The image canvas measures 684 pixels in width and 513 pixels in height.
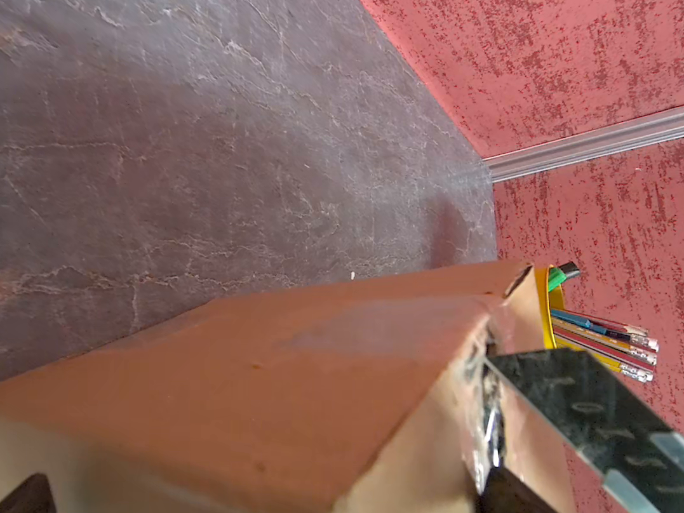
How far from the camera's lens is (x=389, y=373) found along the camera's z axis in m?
0.09

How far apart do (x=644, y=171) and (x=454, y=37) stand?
40.1cm

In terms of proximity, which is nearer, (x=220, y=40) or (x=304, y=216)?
(x=220, y=40)

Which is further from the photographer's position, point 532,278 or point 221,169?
point 221,169

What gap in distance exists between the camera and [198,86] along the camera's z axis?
0.25m

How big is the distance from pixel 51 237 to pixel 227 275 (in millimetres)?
104

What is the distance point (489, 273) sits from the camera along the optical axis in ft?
0.50

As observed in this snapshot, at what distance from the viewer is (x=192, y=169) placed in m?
0.24

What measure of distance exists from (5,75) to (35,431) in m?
0.14

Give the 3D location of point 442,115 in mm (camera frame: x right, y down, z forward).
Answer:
(132, -185, 633)

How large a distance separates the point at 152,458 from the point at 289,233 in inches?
9.62

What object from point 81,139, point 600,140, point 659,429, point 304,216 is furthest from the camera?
point 600,140

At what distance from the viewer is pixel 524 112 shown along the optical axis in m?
0.72

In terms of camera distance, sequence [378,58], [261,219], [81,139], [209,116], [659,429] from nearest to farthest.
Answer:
1. [659,429]
2. [81,139]
3. [209,116]
4. [261,219]
5. [378,58]

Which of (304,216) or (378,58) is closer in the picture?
(304,216)

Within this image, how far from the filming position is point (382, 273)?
16.80 inches

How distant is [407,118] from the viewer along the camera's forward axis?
0.53 m

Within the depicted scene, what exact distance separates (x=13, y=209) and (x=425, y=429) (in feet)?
0.57

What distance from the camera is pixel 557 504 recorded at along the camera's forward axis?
0.488 ft

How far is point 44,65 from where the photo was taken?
0.17 metres

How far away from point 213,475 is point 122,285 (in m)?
0.16

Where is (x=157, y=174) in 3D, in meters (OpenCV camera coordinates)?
(-0.101, -0.042, 0.219)

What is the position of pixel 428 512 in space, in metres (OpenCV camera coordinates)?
(0.013, 0.037, 0.071)
